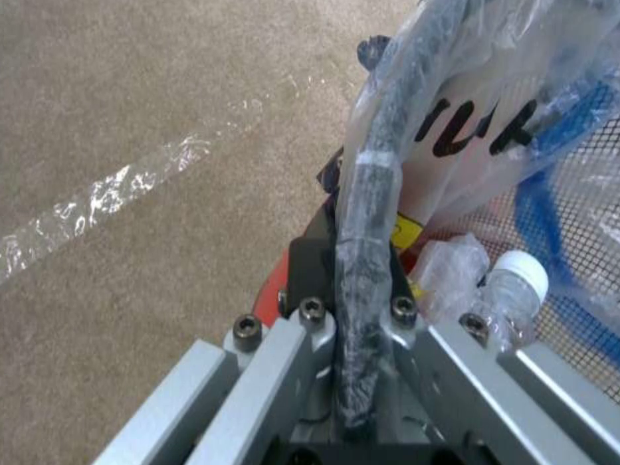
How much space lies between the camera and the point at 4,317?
1.168 feet

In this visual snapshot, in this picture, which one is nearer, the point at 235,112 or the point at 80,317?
the point at 80,317

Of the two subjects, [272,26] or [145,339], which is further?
[272,26]

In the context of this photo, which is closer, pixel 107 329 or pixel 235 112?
pixel 107 329

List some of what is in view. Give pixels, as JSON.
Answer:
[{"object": "bottle", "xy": [519, 278]}]

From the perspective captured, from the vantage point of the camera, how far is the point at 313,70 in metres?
0.642

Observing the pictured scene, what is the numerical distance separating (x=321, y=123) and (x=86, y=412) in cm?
47.3

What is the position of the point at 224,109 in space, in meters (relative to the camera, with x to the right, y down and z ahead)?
(-0.144, -0.156, 0.545)

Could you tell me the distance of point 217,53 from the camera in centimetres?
58.4

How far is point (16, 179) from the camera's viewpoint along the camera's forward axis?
41.0 cm

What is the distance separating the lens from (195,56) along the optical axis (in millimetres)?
567

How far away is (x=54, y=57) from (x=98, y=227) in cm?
23.4

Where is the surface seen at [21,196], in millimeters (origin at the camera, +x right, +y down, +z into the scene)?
(-365, -34, 405)

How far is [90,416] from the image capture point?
0.351 m

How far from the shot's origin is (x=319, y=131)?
59.3 cm

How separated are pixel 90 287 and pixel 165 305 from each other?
8.8cm

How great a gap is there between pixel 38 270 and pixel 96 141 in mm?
154

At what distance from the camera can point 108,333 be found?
1.258 feet
